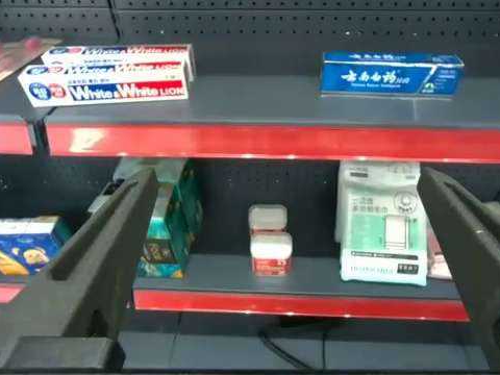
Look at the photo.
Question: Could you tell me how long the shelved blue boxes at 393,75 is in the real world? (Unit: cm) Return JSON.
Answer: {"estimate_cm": 18.0}

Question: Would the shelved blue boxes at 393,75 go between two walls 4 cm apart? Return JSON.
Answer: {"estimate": false}

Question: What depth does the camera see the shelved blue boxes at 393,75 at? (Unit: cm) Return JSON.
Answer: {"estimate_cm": 45.1}

